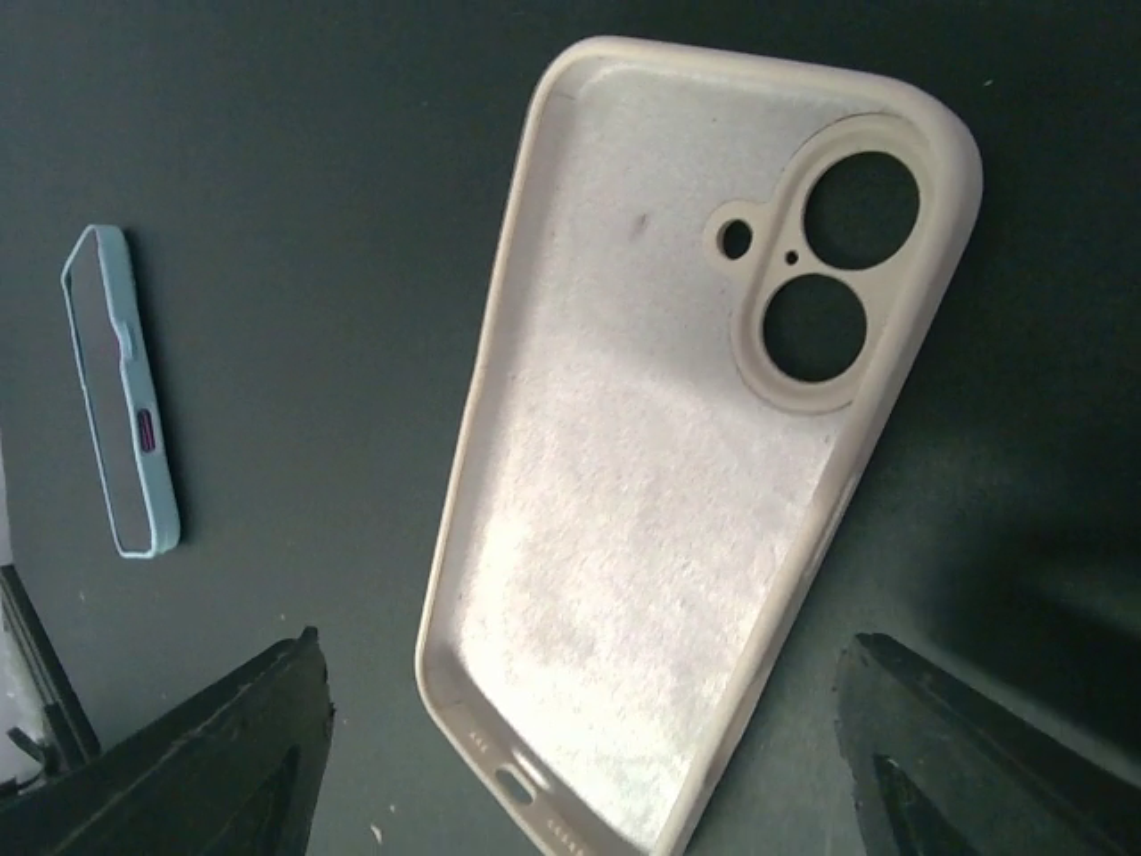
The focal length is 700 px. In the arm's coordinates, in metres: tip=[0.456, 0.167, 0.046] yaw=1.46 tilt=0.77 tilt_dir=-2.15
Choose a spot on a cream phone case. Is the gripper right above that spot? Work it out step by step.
Cream phone case: pixel (678, 484)
Spot straight below the gripper: (713, 600)
Error right in the picture ~ -0.008 m
Error up in the picture ~ 0.019 m
Picture right, in the arm's axes = (cos(yaw), sin(yaw)) = (cos(1.46), sin(1.46)) = (0.111, 0.994)
Picture up, in the arm's axes = (-sin(yaw), cos(yaw)) = (-0.994, 0.111)
Move = error right * picture right + error up * picture up = -0.008 * (0.111, 0.994) + 0.019 * (-0.994, 0.111) = (-0.020, -0.006) m
Target = tip + move = (0.456, 0.167) + (-0.020, -0.006) = (0.436, 0.161) m
Length of the move = sqrt((-0.020)**2 + (-0.006)**2) = 0.021 m
Lined up (within 0.02 m)? 0.021 >= 0.02, so no
